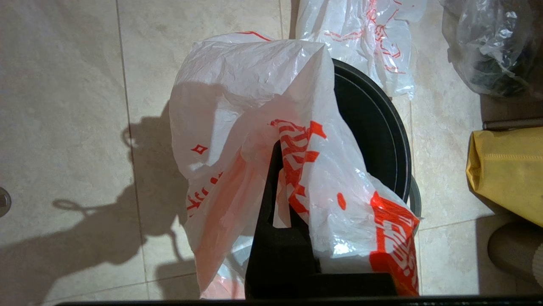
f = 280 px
> Which is closer to the camera if you compare the bin at (373, 127) and point (132, 129)? Reply in plain English.
I'd say the bin at (373, 127).
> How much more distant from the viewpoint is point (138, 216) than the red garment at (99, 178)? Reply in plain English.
I can't see the red garment here.
